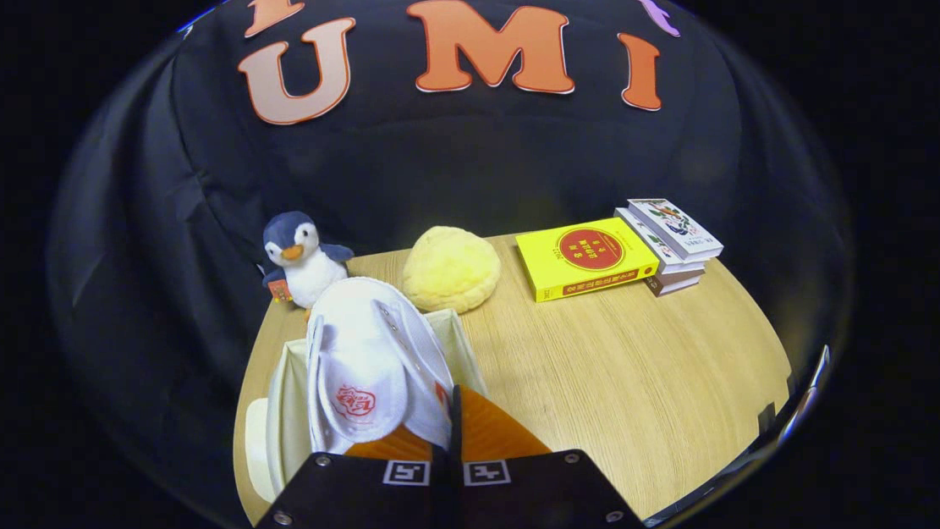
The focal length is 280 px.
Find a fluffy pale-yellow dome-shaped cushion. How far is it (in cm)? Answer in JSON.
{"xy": [450, 279], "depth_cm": 41.2}
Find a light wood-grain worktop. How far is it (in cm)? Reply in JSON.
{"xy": [640, 382], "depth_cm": 31.4}
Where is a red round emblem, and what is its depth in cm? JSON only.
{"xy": [585, 257], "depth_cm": 47.8}
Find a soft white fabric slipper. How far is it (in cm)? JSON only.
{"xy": [374, 366], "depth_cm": 12.7}
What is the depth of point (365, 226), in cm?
71.4
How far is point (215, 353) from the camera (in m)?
0.630
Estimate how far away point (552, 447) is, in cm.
27.2
